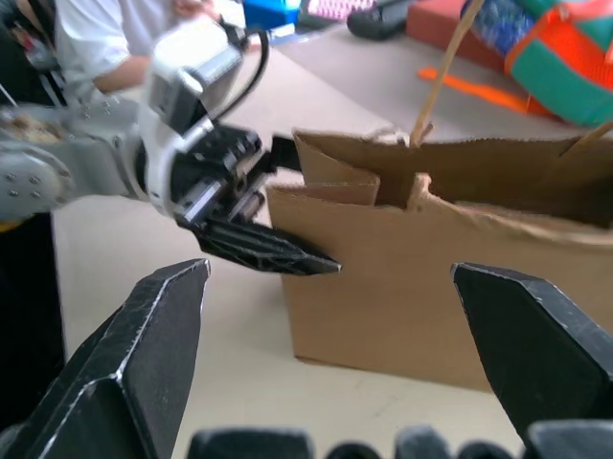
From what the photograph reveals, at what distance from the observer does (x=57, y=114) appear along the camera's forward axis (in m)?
0.243

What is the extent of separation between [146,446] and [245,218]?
6.21 inches

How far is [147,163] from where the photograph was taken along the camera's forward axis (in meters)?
0.210

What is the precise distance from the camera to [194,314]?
9.1 centimetres

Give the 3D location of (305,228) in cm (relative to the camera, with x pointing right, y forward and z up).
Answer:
(0.2, 18.9, 0.2)

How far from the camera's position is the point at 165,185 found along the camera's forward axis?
0.688ft

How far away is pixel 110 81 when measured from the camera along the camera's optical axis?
78.5cm

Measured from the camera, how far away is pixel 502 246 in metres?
0.149

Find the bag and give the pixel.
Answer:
[432,278]

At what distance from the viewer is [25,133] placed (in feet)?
0.757

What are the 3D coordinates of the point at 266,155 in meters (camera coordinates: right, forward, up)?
(-0.023, 0.244, 0.049)

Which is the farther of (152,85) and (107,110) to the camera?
(107,110)

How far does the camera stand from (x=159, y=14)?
2.726ft

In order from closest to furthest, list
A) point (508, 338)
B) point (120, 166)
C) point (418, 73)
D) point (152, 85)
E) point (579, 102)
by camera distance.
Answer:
point (508, 338) → point (152, 85) → point (120, 166) → point (579, 102) → point (418, 73)

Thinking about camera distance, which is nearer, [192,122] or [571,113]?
[192,122]

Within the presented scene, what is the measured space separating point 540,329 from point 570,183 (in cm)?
14.7

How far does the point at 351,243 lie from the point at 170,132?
111 mm

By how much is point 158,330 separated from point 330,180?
151 millimetres
